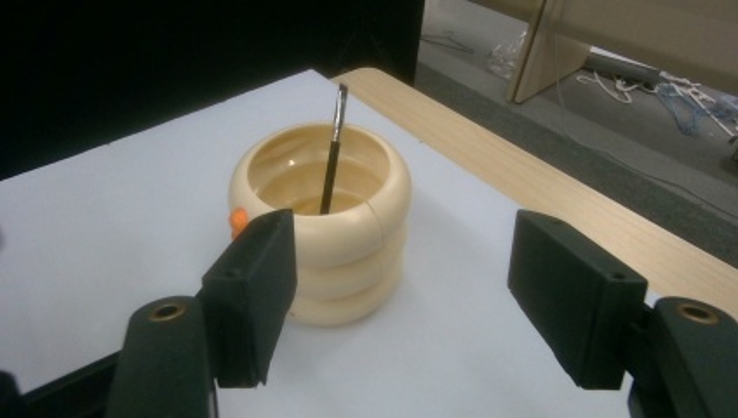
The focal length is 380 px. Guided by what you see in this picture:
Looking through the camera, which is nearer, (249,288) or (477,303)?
(249,288)

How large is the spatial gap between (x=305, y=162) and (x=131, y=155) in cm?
22.8

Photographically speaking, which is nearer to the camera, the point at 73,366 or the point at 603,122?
the point at 73,366

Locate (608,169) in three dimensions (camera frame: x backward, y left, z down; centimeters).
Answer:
(-147.9, -94.4, -15.3)

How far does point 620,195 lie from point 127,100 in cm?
159.7

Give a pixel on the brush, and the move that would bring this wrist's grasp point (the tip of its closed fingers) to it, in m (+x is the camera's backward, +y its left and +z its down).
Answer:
[333, 152], offset (-0.123, 0.031, -0.042)

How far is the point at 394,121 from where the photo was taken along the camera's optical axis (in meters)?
0.463

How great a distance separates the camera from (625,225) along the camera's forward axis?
0.351 metres

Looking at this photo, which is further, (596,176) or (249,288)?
(596,176)

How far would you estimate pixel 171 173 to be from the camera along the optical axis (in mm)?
355

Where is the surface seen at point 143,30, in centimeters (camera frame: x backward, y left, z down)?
(-84.9, 50.8, -40.3)

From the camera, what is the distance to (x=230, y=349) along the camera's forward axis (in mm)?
70

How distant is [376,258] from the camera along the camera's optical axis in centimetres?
21.6

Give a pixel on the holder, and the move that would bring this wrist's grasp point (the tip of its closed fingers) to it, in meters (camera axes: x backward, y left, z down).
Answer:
(322, 223), offset (-0.075, 0.031, 0.001)

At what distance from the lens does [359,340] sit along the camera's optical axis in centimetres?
24.7

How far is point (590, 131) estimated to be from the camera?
1645 millimetres

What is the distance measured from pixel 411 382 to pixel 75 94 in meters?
0.955

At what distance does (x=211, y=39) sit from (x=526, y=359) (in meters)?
1.054

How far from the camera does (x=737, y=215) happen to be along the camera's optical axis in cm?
132.7
